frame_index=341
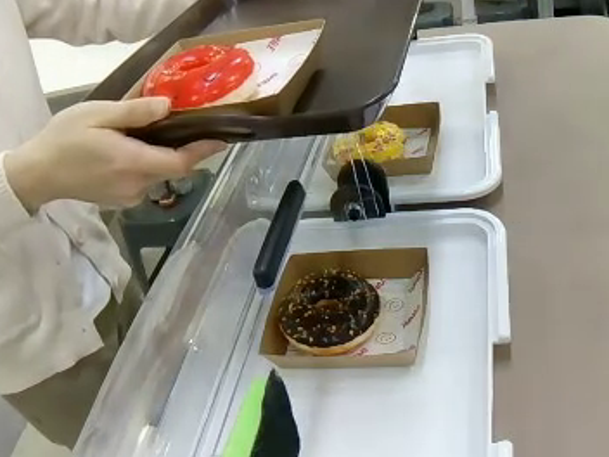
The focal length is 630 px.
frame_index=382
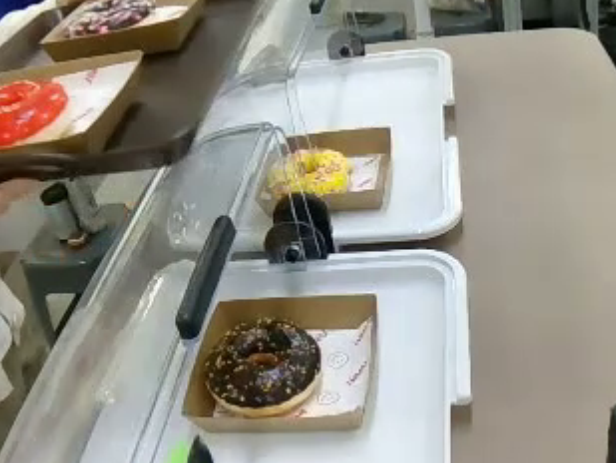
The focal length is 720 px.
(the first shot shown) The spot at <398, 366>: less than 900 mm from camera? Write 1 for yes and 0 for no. 1
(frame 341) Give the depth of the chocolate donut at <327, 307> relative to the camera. 569 mm
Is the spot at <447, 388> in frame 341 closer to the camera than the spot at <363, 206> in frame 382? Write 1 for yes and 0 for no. 1
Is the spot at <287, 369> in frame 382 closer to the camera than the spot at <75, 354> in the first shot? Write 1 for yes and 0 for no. 1
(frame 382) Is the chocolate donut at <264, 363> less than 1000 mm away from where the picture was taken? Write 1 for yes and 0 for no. 1
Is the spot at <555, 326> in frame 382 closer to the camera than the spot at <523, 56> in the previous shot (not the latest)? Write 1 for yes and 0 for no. 1
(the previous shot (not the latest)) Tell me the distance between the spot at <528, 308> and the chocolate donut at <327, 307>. 184 mm
